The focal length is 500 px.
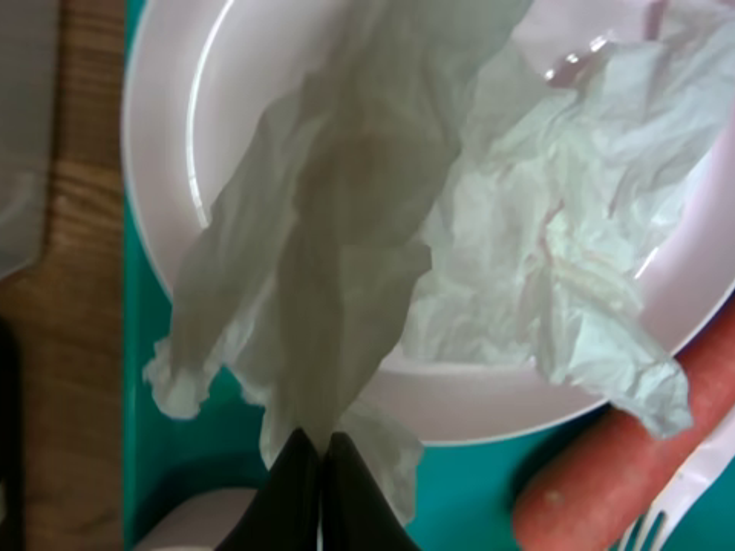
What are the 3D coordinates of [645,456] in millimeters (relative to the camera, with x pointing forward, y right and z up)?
(167, 89, -58)

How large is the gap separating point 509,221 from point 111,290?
0.496 feet

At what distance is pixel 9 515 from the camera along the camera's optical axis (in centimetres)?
21.7

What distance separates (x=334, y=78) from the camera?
149mm

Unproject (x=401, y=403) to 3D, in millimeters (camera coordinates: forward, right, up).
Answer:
(180, 12, -46)

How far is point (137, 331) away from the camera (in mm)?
176

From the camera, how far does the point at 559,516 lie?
0.175 m

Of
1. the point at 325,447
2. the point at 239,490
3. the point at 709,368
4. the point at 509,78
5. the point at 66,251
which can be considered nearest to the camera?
the point at 325,447

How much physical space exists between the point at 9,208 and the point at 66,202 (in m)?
0.025

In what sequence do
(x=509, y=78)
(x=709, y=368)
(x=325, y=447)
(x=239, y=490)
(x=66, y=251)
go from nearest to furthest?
(x=325, y=447) < (x=509, y=78) < (x=709, y=368) < (x=66, y=251) < (x=239, y=490)

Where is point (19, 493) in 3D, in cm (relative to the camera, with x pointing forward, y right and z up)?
(22.2, -16.7, -10.5)

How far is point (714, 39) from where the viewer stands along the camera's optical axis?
133mm

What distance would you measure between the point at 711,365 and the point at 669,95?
84mm

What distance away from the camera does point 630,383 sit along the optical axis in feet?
0.498

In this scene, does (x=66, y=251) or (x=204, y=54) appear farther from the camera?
(x=66, y=251)

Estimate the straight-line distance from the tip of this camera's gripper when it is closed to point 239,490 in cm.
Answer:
13.4

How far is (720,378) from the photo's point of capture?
163 mm

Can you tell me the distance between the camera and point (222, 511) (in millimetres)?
189

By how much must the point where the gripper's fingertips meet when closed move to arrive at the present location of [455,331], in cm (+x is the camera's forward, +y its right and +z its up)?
(7.1, 3.8, 1.6)

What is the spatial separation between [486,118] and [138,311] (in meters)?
0.133

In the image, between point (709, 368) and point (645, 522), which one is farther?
point (645, 522)

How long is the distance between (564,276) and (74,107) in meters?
0.176

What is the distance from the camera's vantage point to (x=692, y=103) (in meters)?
0.138

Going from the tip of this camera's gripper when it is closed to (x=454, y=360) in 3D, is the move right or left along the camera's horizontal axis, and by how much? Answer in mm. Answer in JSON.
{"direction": "right", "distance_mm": 38}

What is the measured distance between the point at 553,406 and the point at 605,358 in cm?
2.6

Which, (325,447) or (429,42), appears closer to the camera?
(325,447)

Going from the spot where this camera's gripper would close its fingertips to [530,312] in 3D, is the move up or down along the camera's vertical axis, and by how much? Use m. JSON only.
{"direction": "up", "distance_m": 0.022}
